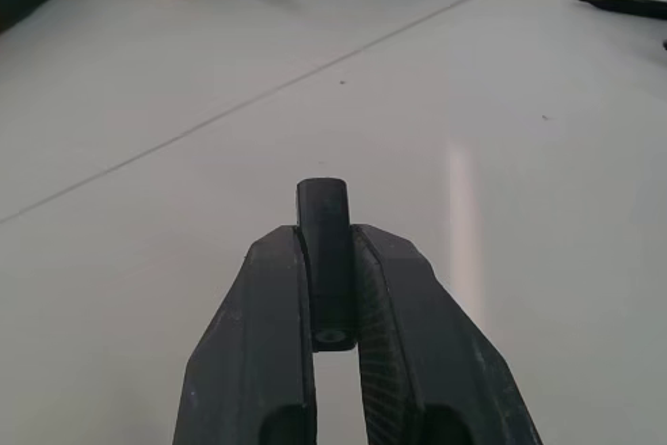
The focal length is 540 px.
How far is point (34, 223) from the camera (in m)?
0.247
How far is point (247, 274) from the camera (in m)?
0.078
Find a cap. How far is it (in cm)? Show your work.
Pixel: (327, 247)
Edge pixels: (318, 177), (339, 350)
Apparent span = √((339 - 318)² + (350 - 177)²) = 174 px
Actual span ≈ 3.1 cm
Distance = focal length · actual span / apparent span = 540 · 3.1 / 174 = 9.6 cm
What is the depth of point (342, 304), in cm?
8.7
